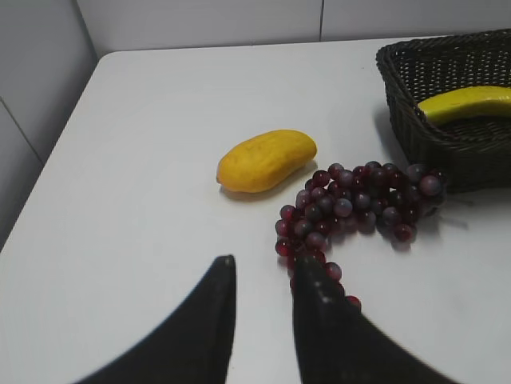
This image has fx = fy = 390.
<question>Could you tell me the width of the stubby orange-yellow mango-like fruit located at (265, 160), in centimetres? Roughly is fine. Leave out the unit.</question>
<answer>6</answer>
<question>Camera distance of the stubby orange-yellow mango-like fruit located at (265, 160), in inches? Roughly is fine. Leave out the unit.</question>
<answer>16</answer>
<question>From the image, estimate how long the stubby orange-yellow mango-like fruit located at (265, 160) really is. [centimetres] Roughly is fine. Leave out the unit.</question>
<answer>11</answer>
